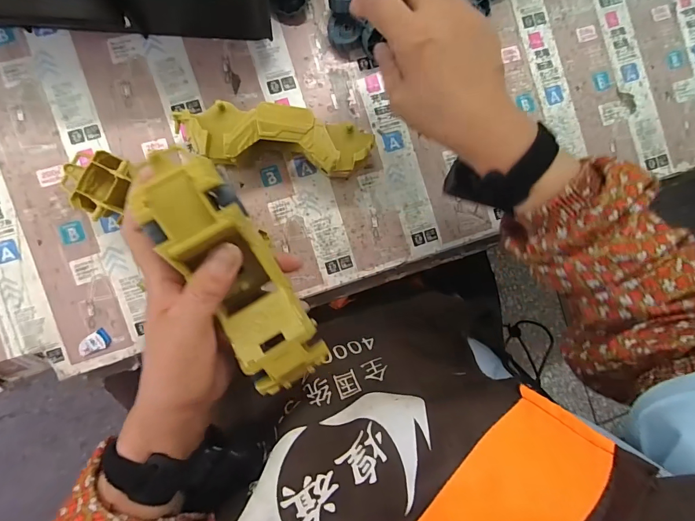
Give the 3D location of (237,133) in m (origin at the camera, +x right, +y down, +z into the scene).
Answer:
(-0.093, -0.109, 0.326)

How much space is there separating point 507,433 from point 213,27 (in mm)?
418

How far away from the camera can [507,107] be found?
27.3 cm

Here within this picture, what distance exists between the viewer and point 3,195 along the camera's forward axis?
36.0 centimetres

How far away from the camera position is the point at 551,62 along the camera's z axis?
40.9 cm

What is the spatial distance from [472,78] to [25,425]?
1381mm

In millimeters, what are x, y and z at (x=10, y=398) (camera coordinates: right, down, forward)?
(-913, 374, 1064)

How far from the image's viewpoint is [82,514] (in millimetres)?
256

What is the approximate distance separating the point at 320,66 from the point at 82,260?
300 millimetres

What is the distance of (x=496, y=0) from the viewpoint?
0.40 meters

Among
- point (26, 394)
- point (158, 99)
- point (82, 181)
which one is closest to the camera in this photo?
point (82, 181)

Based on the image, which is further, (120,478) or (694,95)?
(694,95)

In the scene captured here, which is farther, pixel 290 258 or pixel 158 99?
pixel 158 99

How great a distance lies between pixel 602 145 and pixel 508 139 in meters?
0.22

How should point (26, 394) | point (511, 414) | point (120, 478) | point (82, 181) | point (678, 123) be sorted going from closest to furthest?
point (511, 414), point (120, 478), point (82, 181), point (678, 123), point (26, 394)

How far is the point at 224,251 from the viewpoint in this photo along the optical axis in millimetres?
237

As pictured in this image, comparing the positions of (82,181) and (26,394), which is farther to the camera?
(26,394)

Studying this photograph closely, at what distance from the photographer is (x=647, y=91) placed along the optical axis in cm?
41.1

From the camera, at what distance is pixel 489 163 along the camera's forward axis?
27.8 centimetres

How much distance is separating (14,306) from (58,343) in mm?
51

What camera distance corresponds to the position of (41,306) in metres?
0.37

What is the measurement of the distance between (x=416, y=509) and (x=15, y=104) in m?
0.47

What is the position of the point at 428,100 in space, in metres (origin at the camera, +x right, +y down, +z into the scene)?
(0.059, -0.115, 0.270)
